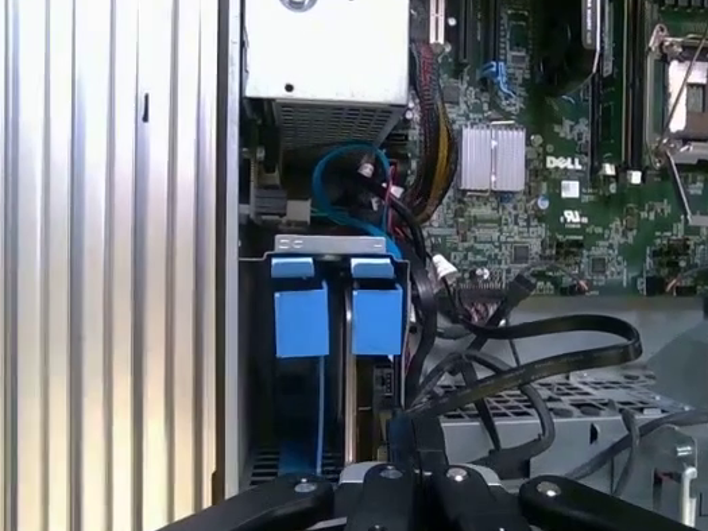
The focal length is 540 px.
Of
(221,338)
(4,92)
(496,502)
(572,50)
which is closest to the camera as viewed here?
(496,502)

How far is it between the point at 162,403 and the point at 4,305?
0.116 metres

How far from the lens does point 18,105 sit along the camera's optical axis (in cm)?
34.2

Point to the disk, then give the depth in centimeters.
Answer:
(376,316), 21.2 centimeters

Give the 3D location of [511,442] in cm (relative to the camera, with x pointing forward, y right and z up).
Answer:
(28.0, 8.4, -9.5)

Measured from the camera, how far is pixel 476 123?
354 millimetres

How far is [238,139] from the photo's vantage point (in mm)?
195

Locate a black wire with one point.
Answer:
(526, 375)

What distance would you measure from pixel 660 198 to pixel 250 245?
0.304m

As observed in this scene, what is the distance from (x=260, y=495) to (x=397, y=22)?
0.172 metres

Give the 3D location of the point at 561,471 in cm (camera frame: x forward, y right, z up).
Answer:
(28.3, 11.3, -11.2)

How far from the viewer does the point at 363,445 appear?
21.9 cm

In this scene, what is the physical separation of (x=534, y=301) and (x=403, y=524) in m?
0.303

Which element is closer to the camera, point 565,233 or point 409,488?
point 409,488

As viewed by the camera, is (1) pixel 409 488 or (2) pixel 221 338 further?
(2) pixel 221 338

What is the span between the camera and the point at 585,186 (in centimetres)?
36.5

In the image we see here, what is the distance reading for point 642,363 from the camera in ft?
1.268

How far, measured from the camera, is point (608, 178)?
366 mm

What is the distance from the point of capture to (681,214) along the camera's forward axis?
0.375 m
